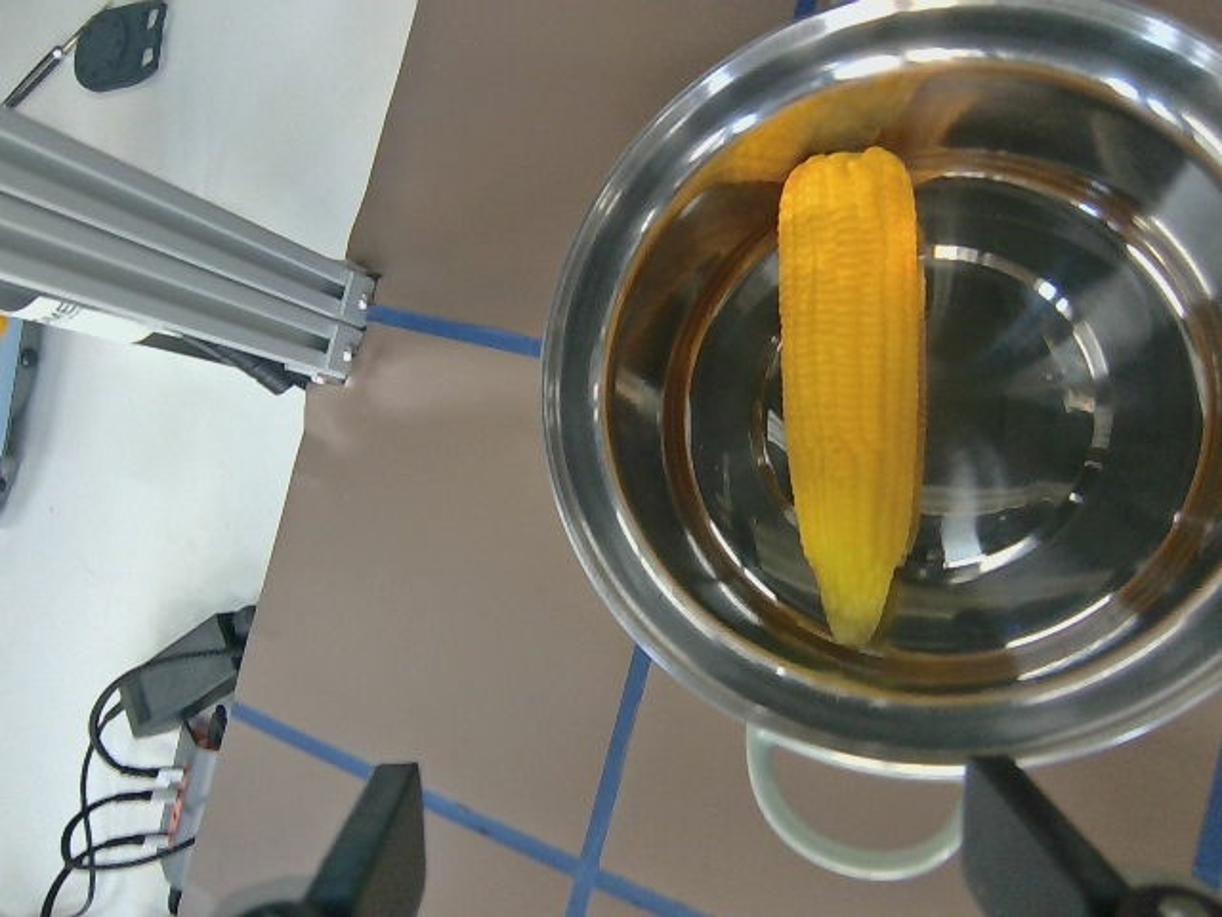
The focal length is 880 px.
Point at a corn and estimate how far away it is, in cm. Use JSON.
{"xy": [850, 268], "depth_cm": 30.8}
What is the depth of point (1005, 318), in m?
0.338
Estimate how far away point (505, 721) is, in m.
0.441
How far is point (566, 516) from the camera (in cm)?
30.5
